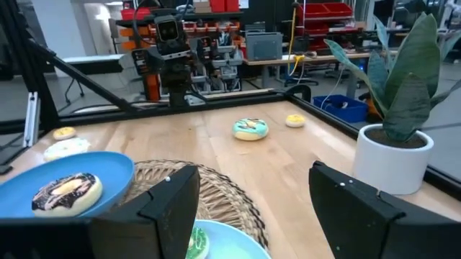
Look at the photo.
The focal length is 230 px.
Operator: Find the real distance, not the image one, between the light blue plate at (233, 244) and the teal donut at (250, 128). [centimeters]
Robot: 29.9 centimeters
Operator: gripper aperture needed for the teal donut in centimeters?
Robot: 7.9 centimeters
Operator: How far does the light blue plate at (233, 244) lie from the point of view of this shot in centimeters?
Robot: 25.3 centimeters
